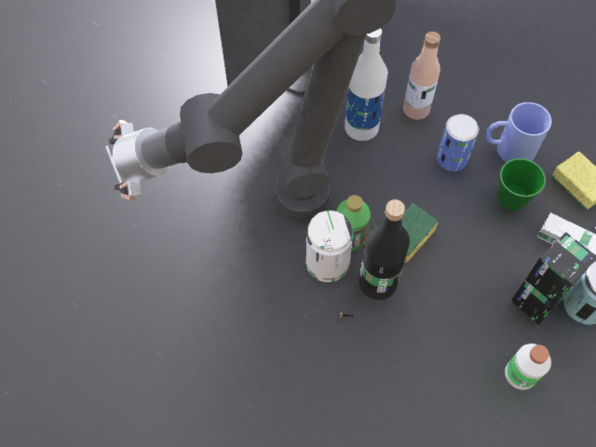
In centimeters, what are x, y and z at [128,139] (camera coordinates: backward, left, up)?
(-122.5, 28.6, 14.2)

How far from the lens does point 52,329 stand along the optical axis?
4.582 feet

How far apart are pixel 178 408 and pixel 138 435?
0.083 m

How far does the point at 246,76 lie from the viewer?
1092 millimetres

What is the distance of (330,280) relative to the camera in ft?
4.682

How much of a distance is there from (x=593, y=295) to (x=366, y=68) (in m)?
0.593

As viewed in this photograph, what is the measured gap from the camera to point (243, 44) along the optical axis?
1410 mm

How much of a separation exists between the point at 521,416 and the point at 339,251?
0.443m

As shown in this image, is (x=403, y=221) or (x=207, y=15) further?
(x=207, y=15)

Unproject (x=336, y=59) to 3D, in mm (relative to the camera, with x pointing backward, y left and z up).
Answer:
(-1124, -60, 254)

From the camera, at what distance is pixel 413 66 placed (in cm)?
150.8

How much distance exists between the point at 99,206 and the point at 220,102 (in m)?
0.528

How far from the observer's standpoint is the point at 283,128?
5.293 ft

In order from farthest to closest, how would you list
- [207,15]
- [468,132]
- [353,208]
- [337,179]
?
[207,15]
[337,179]
[468,132]
[353,208]

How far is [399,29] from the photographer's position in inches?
68.76

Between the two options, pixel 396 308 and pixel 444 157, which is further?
pixel 444 157

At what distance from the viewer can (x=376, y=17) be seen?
40.74 inches
